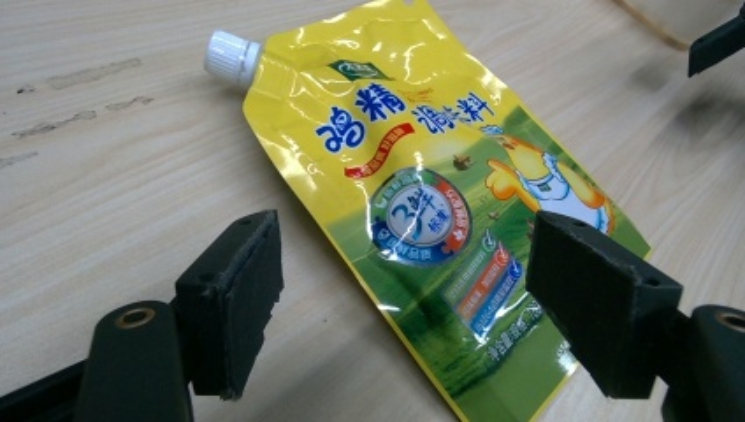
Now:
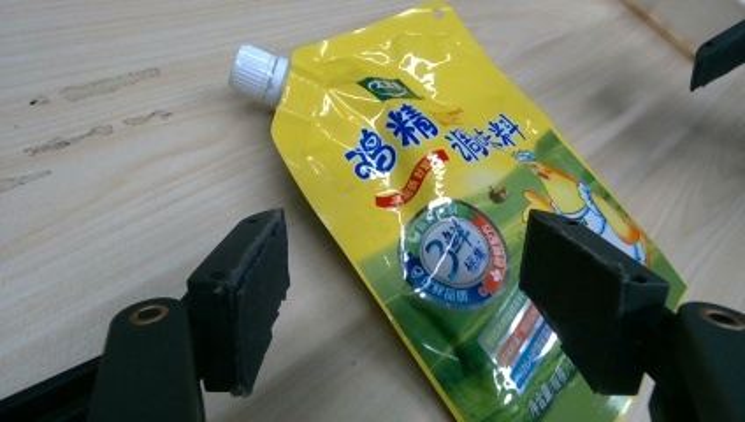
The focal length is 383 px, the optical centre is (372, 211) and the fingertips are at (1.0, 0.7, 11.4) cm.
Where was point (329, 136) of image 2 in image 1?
[301, 113]
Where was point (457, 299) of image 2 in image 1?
[421, 257]
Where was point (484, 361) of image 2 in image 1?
[446, 312]
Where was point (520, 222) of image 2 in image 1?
[484, 187]
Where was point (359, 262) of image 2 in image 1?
[328, 226]
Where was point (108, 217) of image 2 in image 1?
[92, 192]
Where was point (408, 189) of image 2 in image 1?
[376, 160]
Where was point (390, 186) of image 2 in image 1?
[359, 158]
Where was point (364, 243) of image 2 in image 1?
[333, 209]
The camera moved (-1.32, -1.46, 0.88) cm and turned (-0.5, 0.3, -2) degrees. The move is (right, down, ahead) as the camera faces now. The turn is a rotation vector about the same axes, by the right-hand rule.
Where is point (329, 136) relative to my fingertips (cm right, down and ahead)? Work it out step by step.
Same point in image 1: (301, 113)
Lens distortion: small
With the camera's turn undone = (301, 113) rotated by (0.5, -0.3, 2) degrees = (302, 107)
Parallax in y = 107 - 136 = -29 px
Pixels from centre = 107 - 211 = -104 px
Depth = (focal length * move down - pixels from centre * move ahead) / parallax = (383 * (-1.46) - (-104) * 0.88) / (-29) = (-559.18 - (-91.52)) / (-29) = -467.66 / (-29) = 16.1 cm
Right of the camera = (x - centre x) * depth / focal length = (329 - 372) * 16.1 / 383 = -1.8 cm
Down from the camera = (y - centre y) * depth / focal length = (136 - 211) * 16.1 / 383 = -3.2 cm
From the fingertips = (right, down, depth) - fingertips = (-1.8, -3.2, 16.1) - (1.0, 0.7, 11.4) = (-2.8, -3.9, 4.7) cm
Between the fingers? no
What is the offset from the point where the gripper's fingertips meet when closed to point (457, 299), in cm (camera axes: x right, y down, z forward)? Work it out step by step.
Same point in image 1: (421, 257)
Lens distortion: small
With the camera's turn undone = (421, 257) rotated by (0.5, -0.3, 2) degrees = (417, 255)
Parallax in y = 255 - 299 = -44 px
Pixels from centre = 255 - 211 = 44 px
Depth = (focal length * move down - pixels from centre * move ahead) / parallax = (383 * (-1.46) - 44 * 0.88) / (-44) = (-559.18 - 38.72) / (-44) = -597.9 / (-44) = 13.6 cm
Right of the camera = (x - centre x) * depth / focal length = (457 - 372) * 13.6 / 383 = 3.0 cm
Down from the camera = (y - centre y) * depth / focal length = (299 - 211) * 13.6 / 383 = 3.1 cm
From the fingertips = (right, down, depth) - fingertips = (3.0, 3.1, 13.6) - (1.0, 0.7, 11.4) = (2.0, 2.4, 2.2) cm
Between the fingers? no
